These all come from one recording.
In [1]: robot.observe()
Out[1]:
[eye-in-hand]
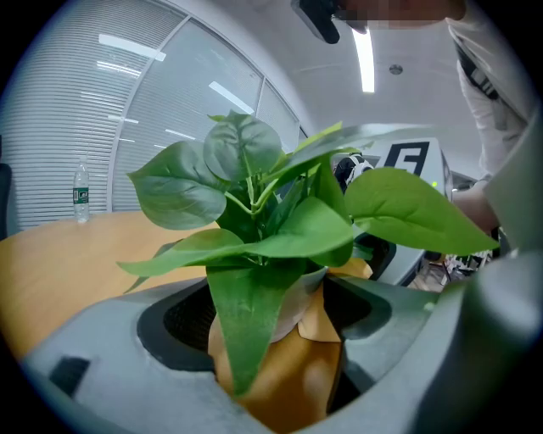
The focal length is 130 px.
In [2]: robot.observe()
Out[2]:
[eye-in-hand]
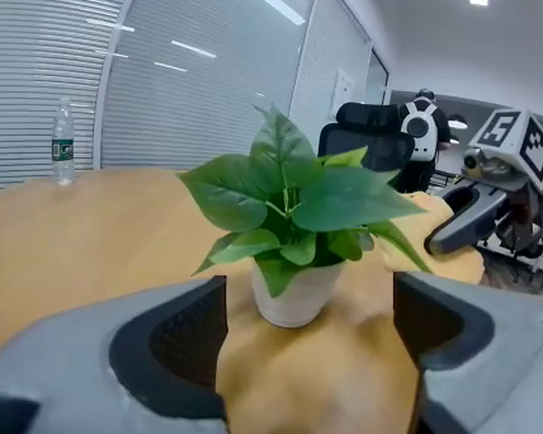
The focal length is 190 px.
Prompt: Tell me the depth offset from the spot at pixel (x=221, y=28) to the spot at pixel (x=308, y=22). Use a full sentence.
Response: The difference in camera distance, the spot at pixel (x=308, y=22) minus the spot at pixel (x=221, y=28), is 26cm.

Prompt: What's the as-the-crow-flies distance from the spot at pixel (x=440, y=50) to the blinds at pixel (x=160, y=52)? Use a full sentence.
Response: The straight-line distance between the spot at pixel (x=440, y=50) and the blinds at pixel (x=160, y=52) is 372cm.

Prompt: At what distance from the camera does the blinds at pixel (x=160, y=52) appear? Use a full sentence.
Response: The distance from the camera to the blinds at pixel (x=160, y=52) is 64cm.

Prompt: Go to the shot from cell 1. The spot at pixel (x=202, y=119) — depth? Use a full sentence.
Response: The picture puts the spot at pixel (x=202, y=119) at a depth of 78cm.

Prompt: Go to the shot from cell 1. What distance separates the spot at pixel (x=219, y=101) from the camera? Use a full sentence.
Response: From where the picture was taken, the spot at pixel (x=219, y=101) is about 84cm away.

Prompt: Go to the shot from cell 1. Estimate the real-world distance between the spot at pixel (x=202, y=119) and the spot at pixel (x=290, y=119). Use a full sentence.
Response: Measured in 3D, the distance from the spot at pixel (x=202, y=119) to the spot at pixel (x=290, y=119) is 165cm.

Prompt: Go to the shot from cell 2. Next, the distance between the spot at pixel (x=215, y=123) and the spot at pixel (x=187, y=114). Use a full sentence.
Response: distance from the spot at pixel (x=215, y=123) to the spot at pixel (x=187, y=114) is roughly 16cm

